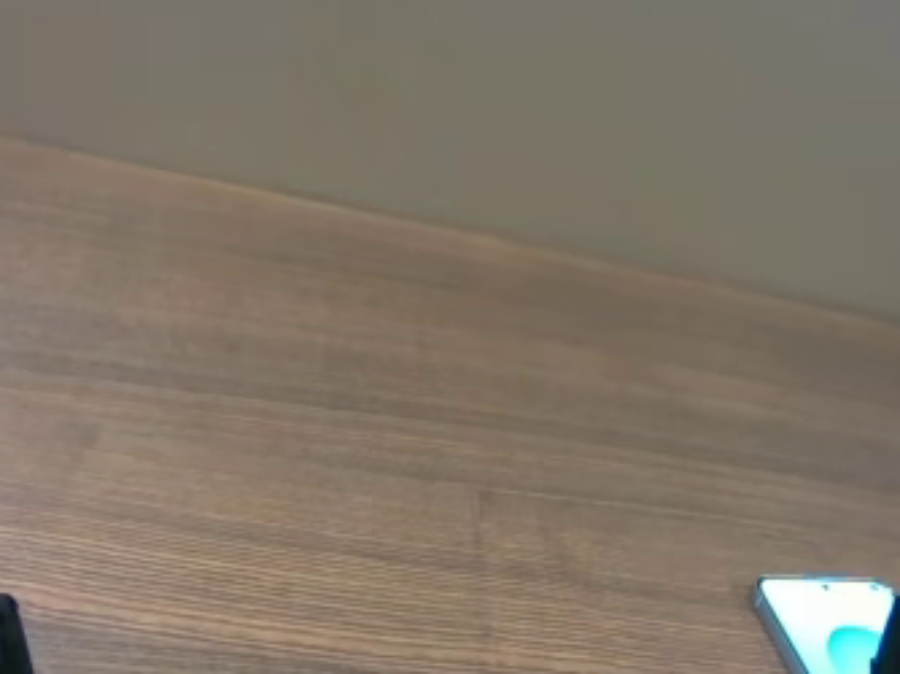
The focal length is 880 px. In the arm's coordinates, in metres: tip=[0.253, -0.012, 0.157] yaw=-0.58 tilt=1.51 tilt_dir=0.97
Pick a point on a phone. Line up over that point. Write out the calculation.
Phone: at (825, 613)
Going straight down, the gripper lands: below the image
Gap right in the image ≈ 0.199 m
Gap up in the image ≈ 0.193 m
Image right, in the arm's axes = (cos(yaw), sin(yaw)) = (cos(-0.58), sin(-0.58)) = (0.836, -0.548)
Image up, in the arm's axes = (-sin(yaw), cos(yaw)) = (0.548, 0.836)
Move = gap right × image right + gap up × image up = 0.199 × (0.836, -0.548) + 0.193 × (0.548, 0.836) = (0.272, 0.052) m
Target = tip + move = (0.253, -0.012) + (0.272, 0.052) = (0.525, 0.040) m
Distance to move = √(0.272² + 0.052²) = 0.277 m
Already lined up (within 0.02 m)? 0.277 ≥ 0.02, so no
